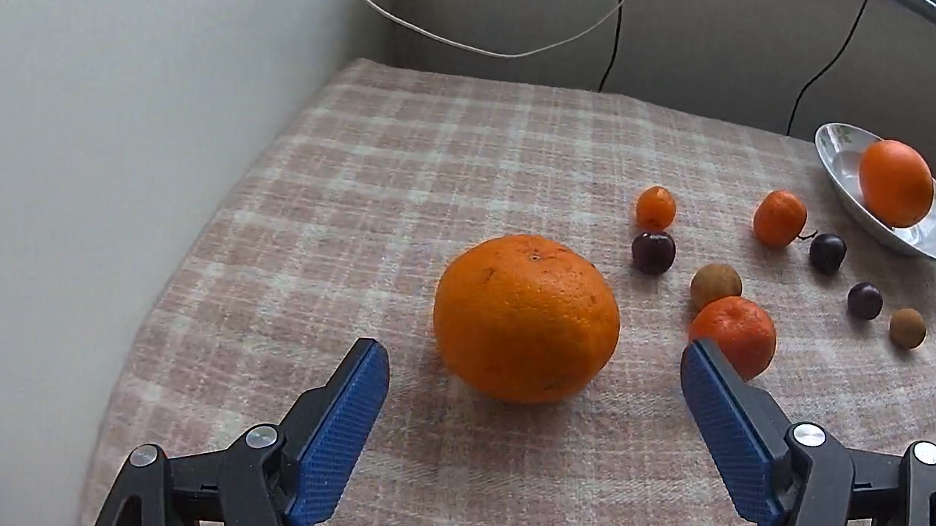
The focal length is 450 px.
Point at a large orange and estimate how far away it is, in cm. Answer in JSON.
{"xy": [525, 317], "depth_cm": 14.6}
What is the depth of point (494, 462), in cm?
15.7
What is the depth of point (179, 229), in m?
0.195
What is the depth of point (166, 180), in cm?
17.9
